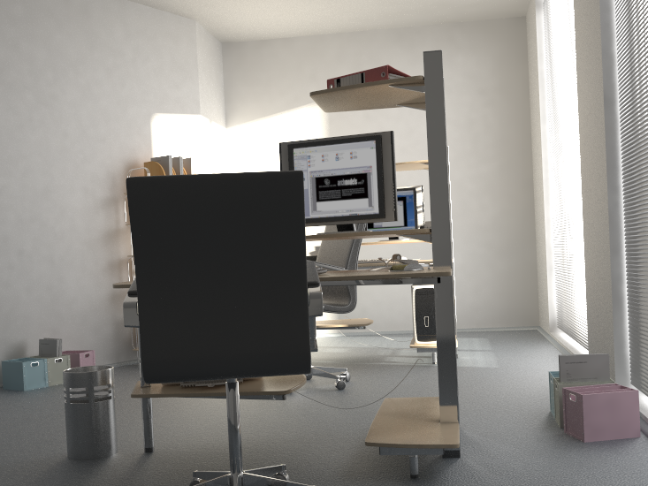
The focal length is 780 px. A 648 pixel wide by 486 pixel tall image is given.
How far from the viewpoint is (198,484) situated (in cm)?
244

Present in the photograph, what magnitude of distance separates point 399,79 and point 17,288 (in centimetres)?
370

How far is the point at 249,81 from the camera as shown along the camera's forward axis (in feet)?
26.1

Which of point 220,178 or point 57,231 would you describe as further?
point 57,231

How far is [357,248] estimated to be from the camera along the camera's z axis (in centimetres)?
475

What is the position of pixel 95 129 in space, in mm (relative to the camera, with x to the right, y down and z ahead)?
(-1794, -892, 6253)

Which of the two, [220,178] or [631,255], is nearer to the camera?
[220,178]

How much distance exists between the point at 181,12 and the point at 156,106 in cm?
89

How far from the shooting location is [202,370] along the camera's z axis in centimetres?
227

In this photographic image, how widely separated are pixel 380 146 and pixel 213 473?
1479 mm

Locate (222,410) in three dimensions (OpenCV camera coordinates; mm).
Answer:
(-546, 900, 4194)

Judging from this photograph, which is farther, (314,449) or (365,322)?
(365,322)

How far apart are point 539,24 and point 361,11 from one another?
1.58 meters

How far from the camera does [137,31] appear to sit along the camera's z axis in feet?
21.8

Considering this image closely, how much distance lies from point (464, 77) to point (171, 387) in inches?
206

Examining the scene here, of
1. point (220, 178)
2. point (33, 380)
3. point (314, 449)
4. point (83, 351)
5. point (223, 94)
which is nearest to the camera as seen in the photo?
point (220, 178)

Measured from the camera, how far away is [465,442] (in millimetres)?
3218

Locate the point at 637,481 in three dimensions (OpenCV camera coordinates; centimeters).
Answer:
(105, 80, 257)

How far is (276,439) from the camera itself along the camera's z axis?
3.45m

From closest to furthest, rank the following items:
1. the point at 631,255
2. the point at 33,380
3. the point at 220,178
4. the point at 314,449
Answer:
the point at 220,178 → the point at 314,449 → the point at 631,255 → the point at 33,380

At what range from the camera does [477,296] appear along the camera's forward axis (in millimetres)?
7552

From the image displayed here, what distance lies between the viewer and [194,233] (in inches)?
86.9

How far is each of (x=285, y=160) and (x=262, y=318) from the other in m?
1.31
